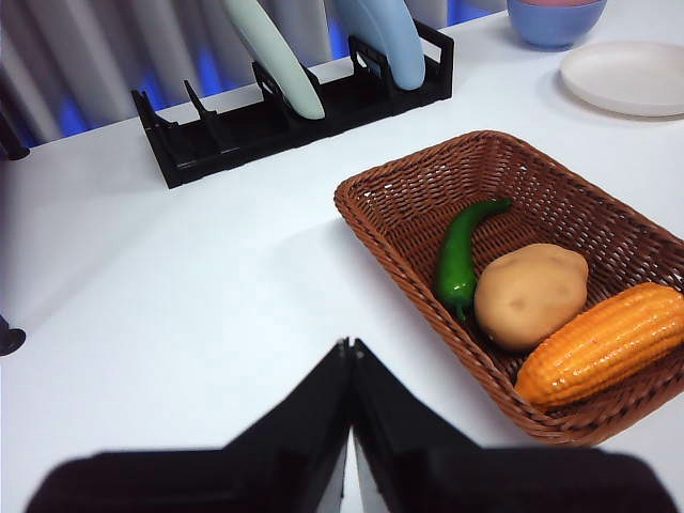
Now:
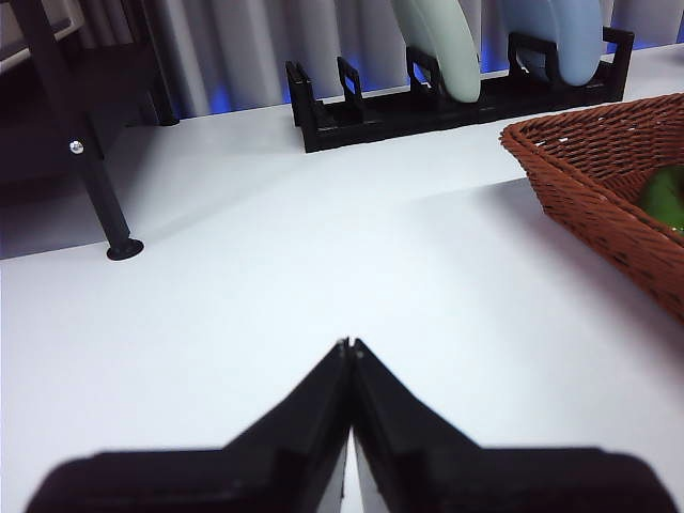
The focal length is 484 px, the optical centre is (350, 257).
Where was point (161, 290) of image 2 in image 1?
[53, 385]
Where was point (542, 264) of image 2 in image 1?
[375, 307]
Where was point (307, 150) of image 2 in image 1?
[169, 185]
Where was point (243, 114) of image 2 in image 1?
[98, 134]
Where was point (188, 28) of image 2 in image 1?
[17, 53]
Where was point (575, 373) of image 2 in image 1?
hidden
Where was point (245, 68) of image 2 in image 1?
[89, 83]
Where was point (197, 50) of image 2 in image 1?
[32, 73]
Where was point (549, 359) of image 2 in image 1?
hidden
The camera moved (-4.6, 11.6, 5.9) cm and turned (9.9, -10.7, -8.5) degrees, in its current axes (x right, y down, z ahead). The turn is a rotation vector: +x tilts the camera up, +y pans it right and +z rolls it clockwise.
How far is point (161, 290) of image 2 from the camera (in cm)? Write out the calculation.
Match in image 1: (53, 385)
Lens distortion: small
Corrected for the turn = (53, 385) rotated by (-9.9, 10.7, 8.5) degrees = (134, 424)
Parallax in y = 424 - 290 = 134 px
Pixels from centre = 424 - 257 = 167 px
Depth = (focal length × move down - pixels from centre × move ahead) / parallax = (484 × 11.6 - 167 × 5.9) / 134 = (5614.4 - 985.3) / 134 = 4629.1 / 134 = 34.5 cm
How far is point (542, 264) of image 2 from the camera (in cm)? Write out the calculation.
Match in image 1: (375, 307)
Lens distortion: small
Corrected for the turn = (375, 307) rotated by (-9.9, 10.7, 8.5) degrees = (455, 407)
Parallax in y = 407 - 264 = 143 px
Pixels from centre = 407 - 257 = 150 px
Depth = (focal length × move down - pixels from centre × move ahead) / parallax = (484 × 11.6 - 150 × 5.9) / 143 = (5614.4 - 885) / 143 = 4729.4 / 143 = 33.1 cm
